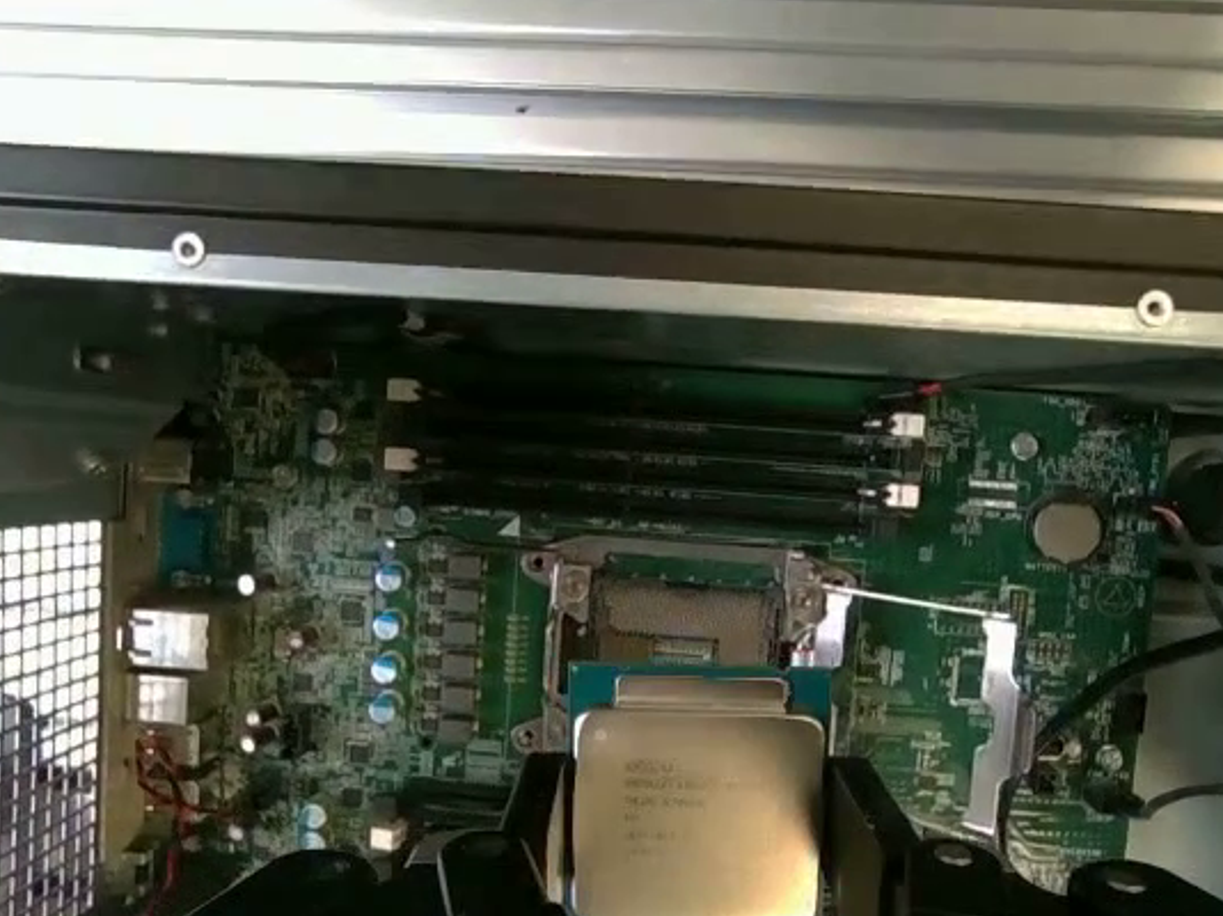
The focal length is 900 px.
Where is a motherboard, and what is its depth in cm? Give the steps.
Pixel: (434, 530)
Edge pixels: (214, 605), (1151, 590)
Size in the image = sqrt((1151 - 214)**2 + (605 - 590)**2) = 937 px
Actual size ~ 29.0 cm
Distance = focal length * actual size / size in the image = 900 * 29.0 / 937 = 27.9 cm
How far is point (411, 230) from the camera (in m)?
0.129
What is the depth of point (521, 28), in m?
0.129
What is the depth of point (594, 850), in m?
0.144
